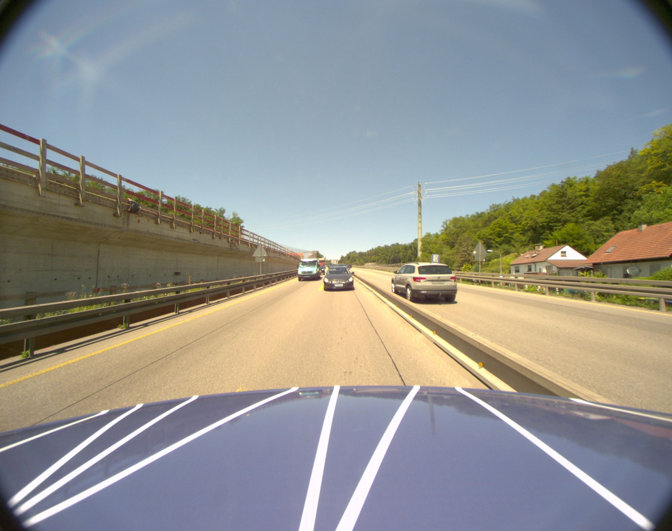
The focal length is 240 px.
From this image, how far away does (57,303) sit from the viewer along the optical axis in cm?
854

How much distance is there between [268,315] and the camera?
8234 mm

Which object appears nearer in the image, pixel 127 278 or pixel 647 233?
pixel 127 278

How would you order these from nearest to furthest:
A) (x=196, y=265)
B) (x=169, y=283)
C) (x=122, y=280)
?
(x=122, y=280), (x=169, y=283), (x=196, y=265)

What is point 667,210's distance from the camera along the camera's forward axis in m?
32.0

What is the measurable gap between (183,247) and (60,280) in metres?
6.10

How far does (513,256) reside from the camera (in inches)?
3036

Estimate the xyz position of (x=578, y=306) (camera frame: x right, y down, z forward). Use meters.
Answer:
(8.93, 1.41, 8.73)

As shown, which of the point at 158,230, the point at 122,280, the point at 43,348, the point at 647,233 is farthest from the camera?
the point at 647,233

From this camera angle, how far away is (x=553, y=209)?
5915 centimetres

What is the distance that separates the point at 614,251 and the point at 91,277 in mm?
50175

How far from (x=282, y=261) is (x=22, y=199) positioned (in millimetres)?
38261

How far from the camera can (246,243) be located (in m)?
23.9

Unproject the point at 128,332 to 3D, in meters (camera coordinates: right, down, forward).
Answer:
(-5.86, 1.79, 6.62)

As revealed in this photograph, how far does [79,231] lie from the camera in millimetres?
8488

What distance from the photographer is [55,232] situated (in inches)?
313

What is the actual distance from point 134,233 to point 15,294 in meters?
4.05

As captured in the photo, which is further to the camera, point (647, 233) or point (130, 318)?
point (647, 233)

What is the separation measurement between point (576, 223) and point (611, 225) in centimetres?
767

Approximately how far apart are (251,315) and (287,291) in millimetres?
7055

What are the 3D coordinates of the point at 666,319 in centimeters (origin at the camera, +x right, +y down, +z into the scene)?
(916, 143, 657)

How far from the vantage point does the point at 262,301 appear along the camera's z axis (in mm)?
11383

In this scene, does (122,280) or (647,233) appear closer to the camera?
(122,280)
